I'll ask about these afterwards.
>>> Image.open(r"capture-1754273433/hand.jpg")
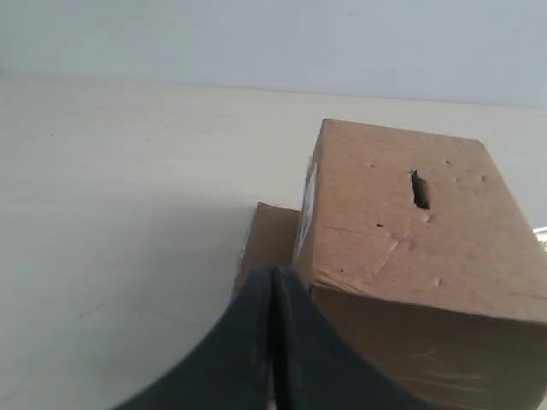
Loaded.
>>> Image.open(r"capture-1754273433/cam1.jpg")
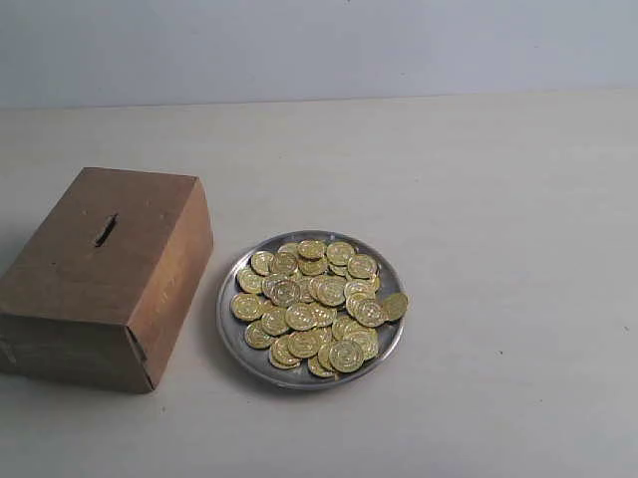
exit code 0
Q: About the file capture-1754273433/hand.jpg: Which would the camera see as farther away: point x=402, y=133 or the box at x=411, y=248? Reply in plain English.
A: Given point x=402, y=133 and the box at x=411, y=248, the farther one from the lens is point x=402, y=133.
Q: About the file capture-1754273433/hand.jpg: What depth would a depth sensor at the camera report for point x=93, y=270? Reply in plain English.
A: The camera sees point x=93, y=270 at a depth of 34.1 cm.
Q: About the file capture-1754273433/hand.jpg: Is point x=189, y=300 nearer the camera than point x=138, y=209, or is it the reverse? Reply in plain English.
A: Point x=189, y=300 and point x=138, y=209 differ in depth, and the closer of them is point x=189, y=300.
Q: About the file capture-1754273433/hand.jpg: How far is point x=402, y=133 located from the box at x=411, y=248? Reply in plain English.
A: Measured point to point, point x=402, y=133 and the box at x=411, y=248 are 14.2 cm apart.
